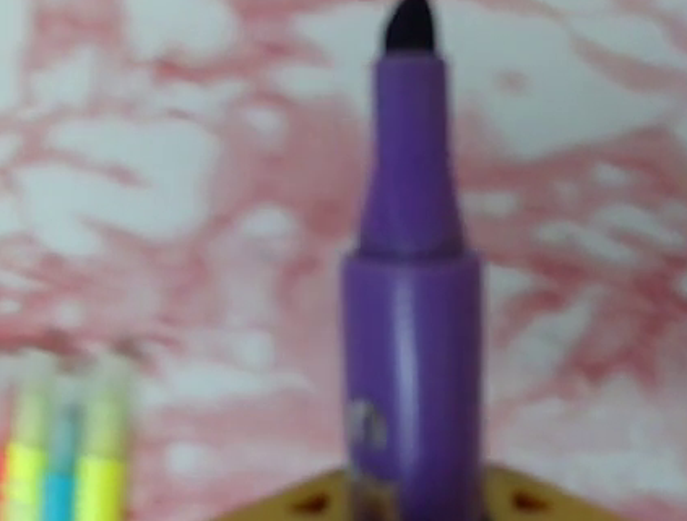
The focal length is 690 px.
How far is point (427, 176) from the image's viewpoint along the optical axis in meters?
0.066

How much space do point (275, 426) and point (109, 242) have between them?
8.8 cm

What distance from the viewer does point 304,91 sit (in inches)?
9.06

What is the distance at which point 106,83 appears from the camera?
248mm

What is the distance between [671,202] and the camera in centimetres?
20.0

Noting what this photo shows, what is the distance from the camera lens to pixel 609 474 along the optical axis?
19.2 cm

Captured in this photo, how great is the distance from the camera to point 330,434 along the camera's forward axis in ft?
0.692

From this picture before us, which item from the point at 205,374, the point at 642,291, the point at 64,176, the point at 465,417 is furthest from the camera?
the point at 64,176

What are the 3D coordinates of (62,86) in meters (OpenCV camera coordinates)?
(-0.116, -0.066, 0.252)

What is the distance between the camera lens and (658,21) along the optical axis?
0.209m

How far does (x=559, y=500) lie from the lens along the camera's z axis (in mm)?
77

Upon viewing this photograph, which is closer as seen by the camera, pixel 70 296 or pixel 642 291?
pixel 642 291

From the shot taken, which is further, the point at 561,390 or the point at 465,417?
the point at 561,390

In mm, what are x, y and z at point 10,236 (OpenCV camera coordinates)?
(-134, -6, 246)

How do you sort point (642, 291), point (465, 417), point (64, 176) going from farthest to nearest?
point (64, 176), point (642, 291), point (465, 417)

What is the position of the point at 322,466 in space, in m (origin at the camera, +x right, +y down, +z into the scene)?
(-0.008, 0.066, 0.210)

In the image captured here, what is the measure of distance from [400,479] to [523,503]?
2.3cm

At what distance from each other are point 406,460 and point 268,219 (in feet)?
0.545

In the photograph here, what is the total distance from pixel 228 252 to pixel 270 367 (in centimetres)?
4.1

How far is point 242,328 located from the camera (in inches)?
8.72

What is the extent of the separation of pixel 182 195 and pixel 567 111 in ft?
0.442

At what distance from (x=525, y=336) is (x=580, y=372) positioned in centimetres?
2.1
